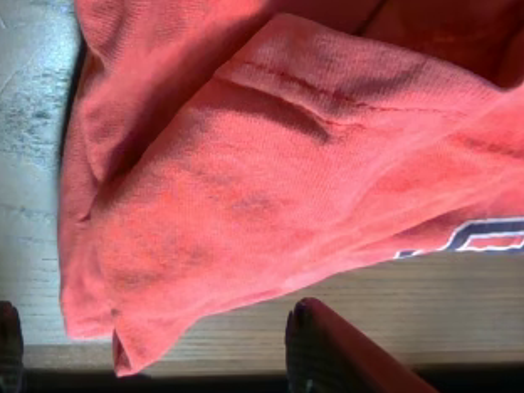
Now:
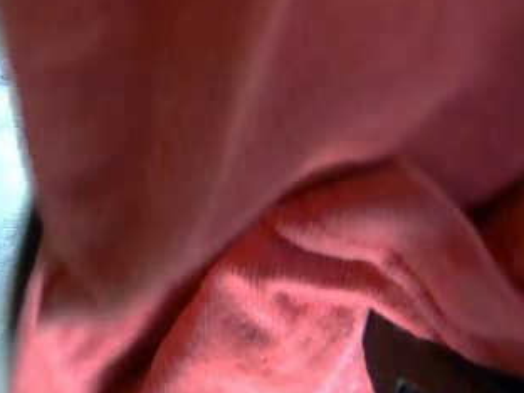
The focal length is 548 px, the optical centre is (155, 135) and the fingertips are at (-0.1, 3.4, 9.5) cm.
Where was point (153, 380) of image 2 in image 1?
[139, 169]
